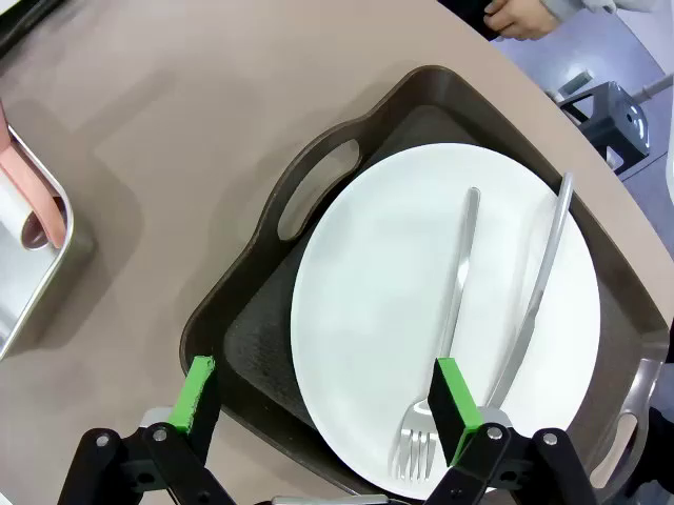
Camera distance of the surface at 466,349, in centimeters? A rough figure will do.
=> Maybe 26 cm.
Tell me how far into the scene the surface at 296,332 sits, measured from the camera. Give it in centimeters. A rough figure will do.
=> That's 22 cm.
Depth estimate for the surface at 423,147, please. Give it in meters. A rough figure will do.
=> Looks like 0.26 m.
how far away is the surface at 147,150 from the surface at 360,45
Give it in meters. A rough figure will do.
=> Close to 0.19 m.
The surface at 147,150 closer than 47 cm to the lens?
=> Yes.
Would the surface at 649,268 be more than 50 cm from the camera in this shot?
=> No.
